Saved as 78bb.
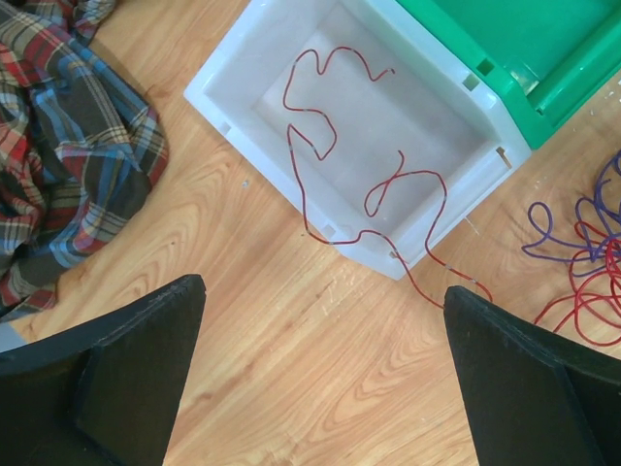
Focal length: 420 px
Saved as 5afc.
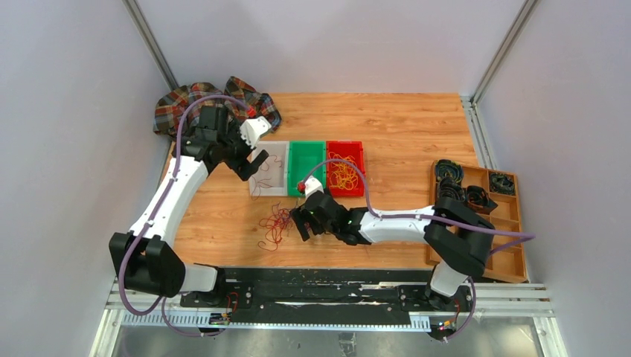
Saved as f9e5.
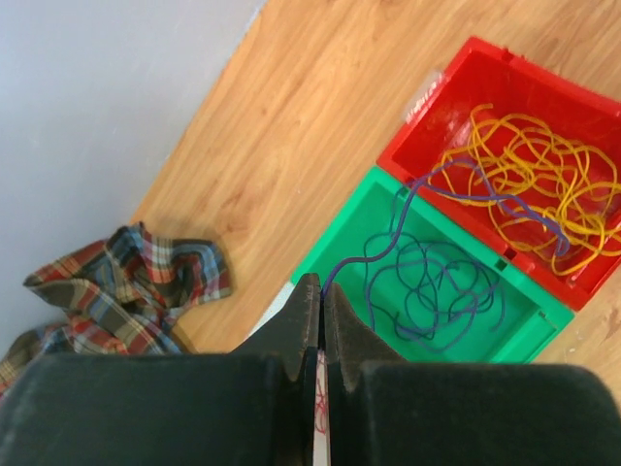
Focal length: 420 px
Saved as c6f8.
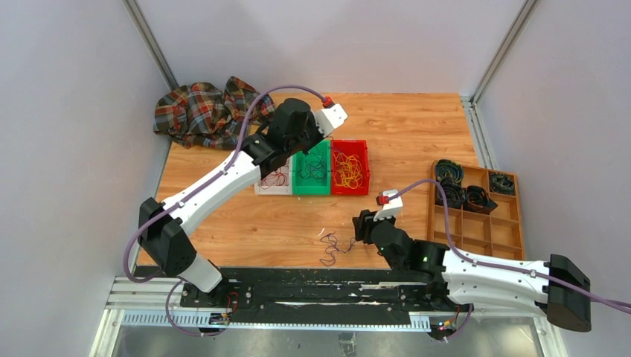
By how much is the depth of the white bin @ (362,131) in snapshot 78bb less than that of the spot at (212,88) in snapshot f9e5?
23.6cm
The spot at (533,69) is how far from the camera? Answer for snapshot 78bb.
About 27.3cm
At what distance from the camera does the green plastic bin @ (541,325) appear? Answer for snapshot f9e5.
About 29.2cm
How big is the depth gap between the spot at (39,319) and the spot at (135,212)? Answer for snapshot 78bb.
About 7.7cm
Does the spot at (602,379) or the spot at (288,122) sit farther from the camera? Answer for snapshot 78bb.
The spot at (288,122)
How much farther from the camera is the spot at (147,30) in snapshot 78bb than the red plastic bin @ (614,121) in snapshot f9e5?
8.2cm
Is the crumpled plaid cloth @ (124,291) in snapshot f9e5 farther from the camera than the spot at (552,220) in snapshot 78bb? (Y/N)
Y
